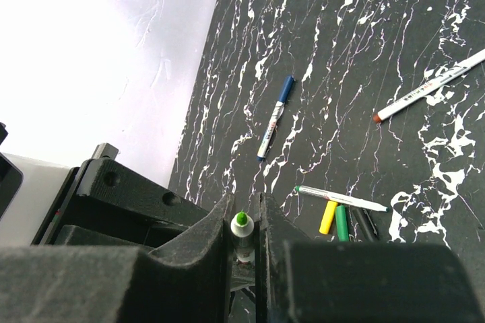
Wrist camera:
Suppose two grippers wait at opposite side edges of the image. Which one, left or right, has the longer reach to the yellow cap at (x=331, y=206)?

left

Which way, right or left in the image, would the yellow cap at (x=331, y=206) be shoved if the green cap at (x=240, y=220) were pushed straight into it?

right

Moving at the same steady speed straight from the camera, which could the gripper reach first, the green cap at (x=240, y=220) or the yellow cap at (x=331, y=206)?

the green cap

